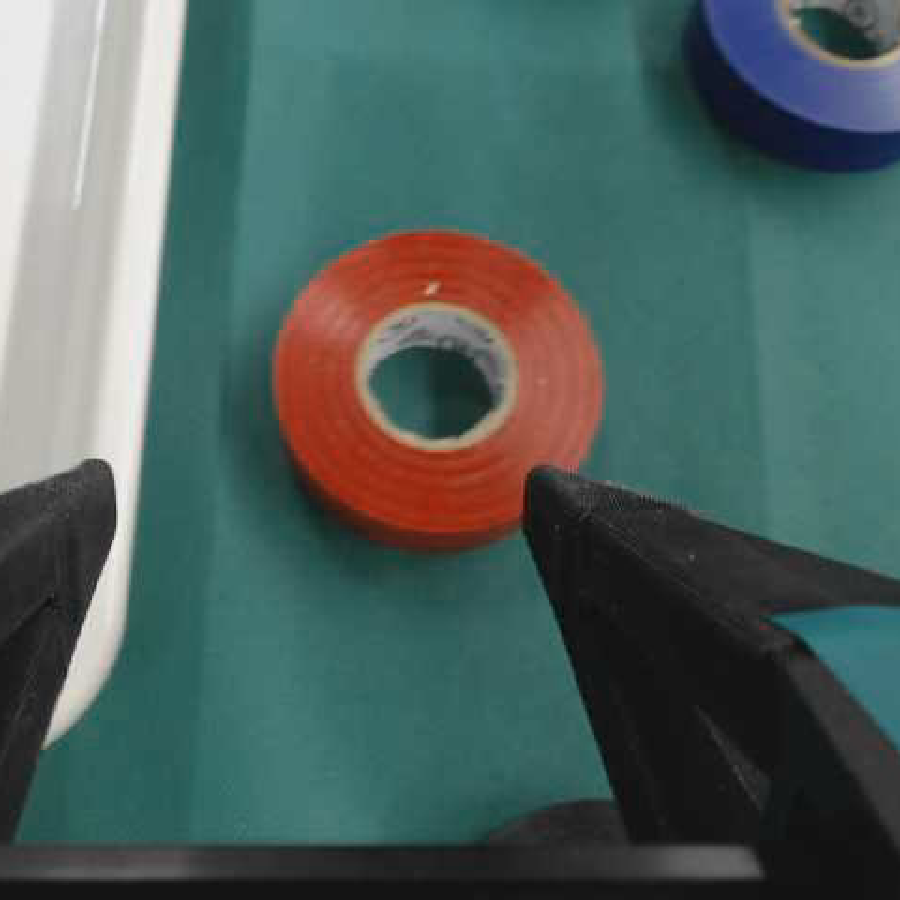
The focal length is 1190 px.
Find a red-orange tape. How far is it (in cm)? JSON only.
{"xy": [419, 289], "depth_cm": 27.6}
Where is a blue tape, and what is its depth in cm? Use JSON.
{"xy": [816, 111], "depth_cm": 29.7}
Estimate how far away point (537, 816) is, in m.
0.24
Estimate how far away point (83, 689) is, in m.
0.22
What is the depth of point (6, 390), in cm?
28.4
